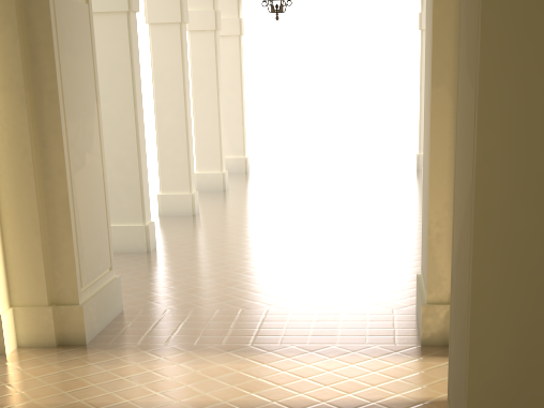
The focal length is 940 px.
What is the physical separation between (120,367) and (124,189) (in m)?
6.28

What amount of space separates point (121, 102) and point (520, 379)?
35.5 feet

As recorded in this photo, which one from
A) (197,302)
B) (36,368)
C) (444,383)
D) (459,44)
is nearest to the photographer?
(459,44)

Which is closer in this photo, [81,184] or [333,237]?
[81,184]

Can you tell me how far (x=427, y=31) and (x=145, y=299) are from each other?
4.69 m

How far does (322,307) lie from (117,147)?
524 centimetres

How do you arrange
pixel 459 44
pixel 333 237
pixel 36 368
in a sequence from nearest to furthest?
pixel 459 44 < pixel 36 368 < pixel 333 237

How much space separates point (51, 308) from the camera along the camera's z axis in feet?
31.9

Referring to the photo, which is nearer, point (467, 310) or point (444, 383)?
point (467, 310)

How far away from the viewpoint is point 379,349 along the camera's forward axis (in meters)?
9.33

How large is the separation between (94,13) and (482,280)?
10958mm

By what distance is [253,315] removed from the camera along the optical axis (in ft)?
35.6

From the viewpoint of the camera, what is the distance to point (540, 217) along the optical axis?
4750mm

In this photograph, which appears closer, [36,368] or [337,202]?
[36,368]

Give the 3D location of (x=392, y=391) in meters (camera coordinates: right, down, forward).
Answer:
(1.06, 1.62, 8.06)

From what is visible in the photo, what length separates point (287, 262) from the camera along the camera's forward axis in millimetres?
13862

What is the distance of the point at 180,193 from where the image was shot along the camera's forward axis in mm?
18805

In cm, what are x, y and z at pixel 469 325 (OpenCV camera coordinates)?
(104, 63, 488)

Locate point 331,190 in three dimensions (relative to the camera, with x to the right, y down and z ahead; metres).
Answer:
(1.38, -0.30, 22.19)

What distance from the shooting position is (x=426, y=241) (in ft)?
31.4

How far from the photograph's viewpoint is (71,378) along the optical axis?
871 cm

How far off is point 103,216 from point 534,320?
22.6 ft

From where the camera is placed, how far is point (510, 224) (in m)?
4.77
